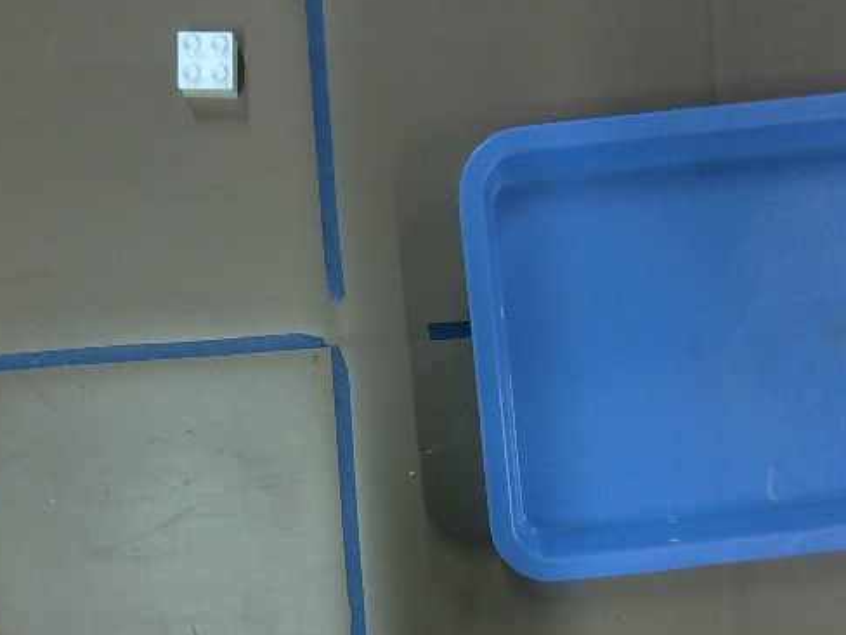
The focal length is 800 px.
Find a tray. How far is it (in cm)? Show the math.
Position in the image: (692, 280)
Endpoints: (684, 110), (727, 561)
Size in pixels = sqrt((727 - 684)^2 + (561 - 110)^2) = 453 px
True size ≈ 26.6 cm
Distance from the camera = focal length * true size / size in pixels = 800 * 26.6 / 453 = 47.0 cm
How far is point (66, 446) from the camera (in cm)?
50.3
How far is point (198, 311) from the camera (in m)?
0.495
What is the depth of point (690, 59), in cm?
48.2
